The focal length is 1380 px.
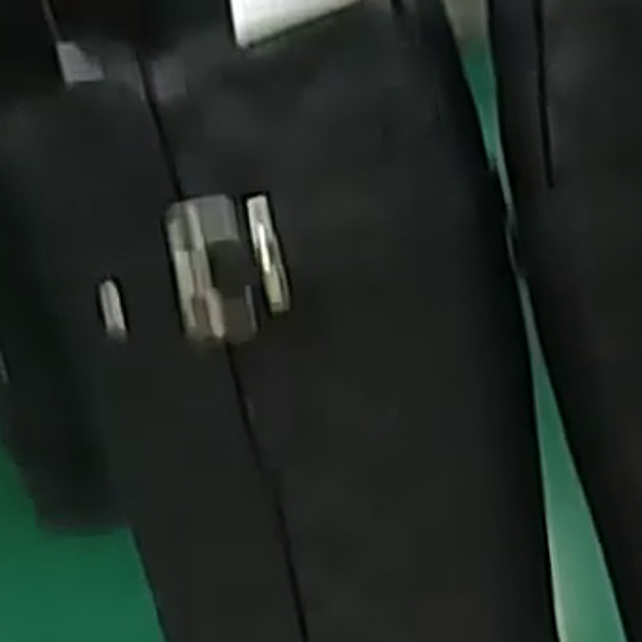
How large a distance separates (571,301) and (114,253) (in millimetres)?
109

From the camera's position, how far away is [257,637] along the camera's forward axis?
0.33 meters

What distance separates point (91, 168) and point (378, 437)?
0.303 ft

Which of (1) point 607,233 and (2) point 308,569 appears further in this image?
(2) point 308,569

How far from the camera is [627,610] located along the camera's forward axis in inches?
12.14

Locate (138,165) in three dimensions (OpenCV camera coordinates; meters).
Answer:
(-0.041, -0.035, 0.323)

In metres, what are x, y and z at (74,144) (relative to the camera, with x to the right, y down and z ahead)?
(-0.056, -0.041, 0.331)

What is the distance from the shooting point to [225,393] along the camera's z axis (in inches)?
12.57

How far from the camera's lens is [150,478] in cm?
33.8

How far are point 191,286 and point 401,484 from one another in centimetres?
6.4

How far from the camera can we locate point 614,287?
0.957 ft

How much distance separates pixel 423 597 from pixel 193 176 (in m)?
0.11

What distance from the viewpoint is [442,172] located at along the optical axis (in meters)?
0.29

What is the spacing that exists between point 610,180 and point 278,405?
9.0cm

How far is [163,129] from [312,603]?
112 millimetres

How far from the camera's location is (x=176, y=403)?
12.86 inches

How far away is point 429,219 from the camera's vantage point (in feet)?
0.97

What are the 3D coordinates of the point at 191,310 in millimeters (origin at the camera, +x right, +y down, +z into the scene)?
(-28, -2, 314)

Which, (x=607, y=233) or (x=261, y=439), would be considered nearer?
(x=607, y=233)

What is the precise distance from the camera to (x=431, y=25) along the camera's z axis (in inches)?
11.82
